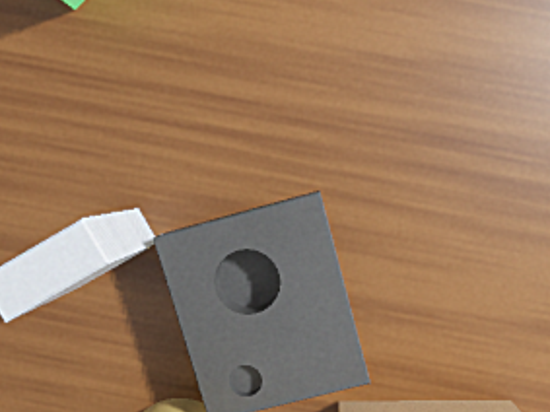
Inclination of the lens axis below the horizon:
86 degrees
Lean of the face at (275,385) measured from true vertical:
90 degrees
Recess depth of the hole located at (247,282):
1 cm
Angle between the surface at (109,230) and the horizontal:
90 degrees
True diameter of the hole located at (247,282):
2 cm
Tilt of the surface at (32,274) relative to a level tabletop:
0 degrees
